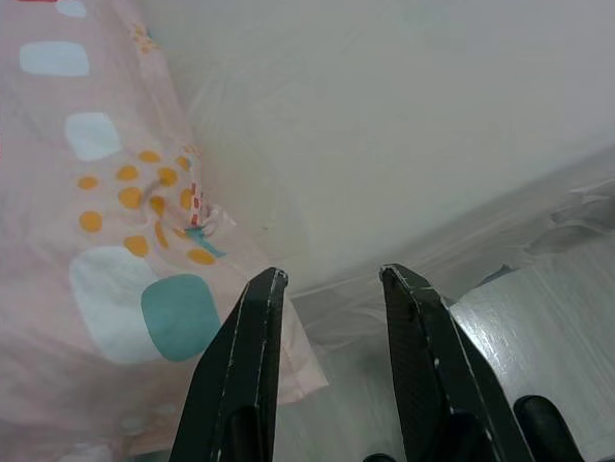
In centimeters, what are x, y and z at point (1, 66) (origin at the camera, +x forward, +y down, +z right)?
(27.5, -10.8, -20.2)

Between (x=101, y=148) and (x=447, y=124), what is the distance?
0.847 ft

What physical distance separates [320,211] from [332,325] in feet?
0.38

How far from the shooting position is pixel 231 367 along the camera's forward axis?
7.4cm

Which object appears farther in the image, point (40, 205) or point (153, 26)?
point (153, 26)

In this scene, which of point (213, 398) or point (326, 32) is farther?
point (326, 32)

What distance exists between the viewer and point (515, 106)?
0.34m

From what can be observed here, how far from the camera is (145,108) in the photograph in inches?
12.17

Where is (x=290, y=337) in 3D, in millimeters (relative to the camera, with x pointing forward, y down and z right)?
(279, 70, -11)

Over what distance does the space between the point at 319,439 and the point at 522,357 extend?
0.36 meters

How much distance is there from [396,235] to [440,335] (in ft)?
0.83

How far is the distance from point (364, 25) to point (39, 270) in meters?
0.33

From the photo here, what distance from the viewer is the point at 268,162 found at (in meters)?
0.35

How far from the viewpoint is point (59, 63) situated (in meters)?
0.29

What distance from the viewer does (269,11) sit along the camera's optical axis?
40.2cm

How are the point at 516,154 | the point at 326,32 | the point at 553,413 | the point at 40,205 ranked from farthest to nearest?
the point at 553,413
the point at 326,32
the point at 516,154
the point at 40,205

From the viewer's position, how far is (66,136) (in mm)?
263

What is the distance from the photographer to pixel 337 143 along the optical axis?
350mm

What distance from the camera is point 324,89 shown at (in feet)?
1.20

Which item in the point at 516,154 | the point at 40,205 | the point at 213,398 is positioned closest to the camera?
the point at 213,398

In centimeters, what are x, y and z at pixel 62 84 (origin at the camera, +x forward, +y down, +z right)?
(27.9, -9.8, -16.4)

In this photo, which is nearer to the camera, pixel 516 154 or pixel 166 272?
pixel 166 272

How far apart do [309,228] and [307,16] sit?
0.683 ft
